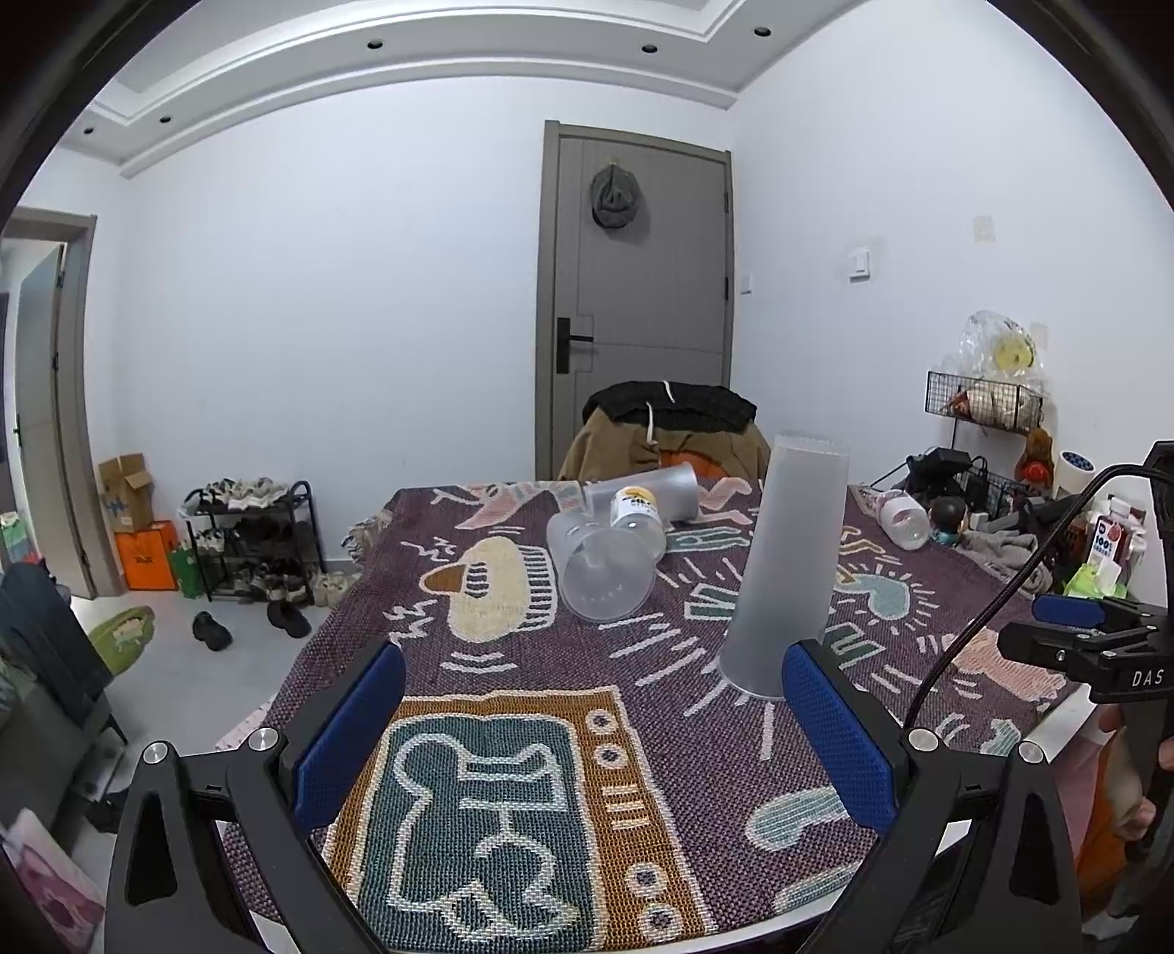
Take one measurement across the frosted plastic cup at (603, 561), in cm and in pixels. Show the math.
Actual size ≈ 8.3 cm
Edge pixels: (557, 574), (648, 550)
Size in pixels = √((648 − 557)² + (574 − 550)²) = 94 px
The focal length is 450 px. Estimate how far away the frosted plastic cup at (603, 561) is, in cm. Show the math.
Depth = focal length × actual size ÷ size in pixels = 450 × 8.3 ÷ 94 = 39.7 cm
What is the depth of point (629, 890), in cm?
15.9
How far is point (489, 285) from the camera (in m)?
1.67
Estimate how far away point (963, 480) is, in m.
0.66
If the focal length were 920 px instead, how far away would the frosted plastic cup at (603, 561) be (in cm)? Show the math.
Depth = focal length × actual size ÷ size in pixels = 920 × 8.3 ÷ 94 = 81.2 cm
